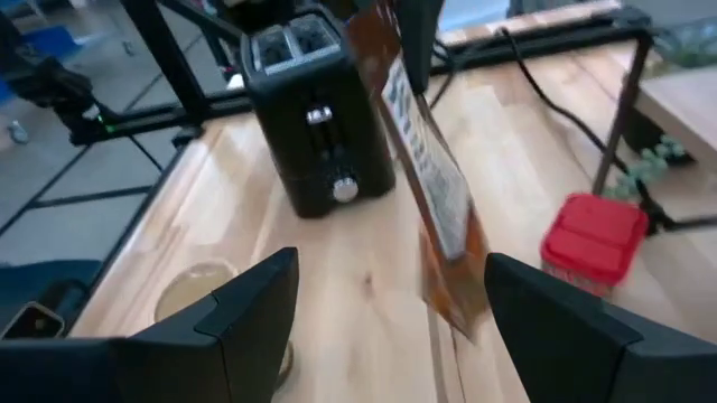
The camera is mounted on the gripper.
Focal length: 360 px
1. How would the gripper need to translate, in its own coordinates, for its tips to touch the packet at (431, 191)? Use mm.
right by 13 millimeters / up by 17 millimeters / forward by 18 millimeters
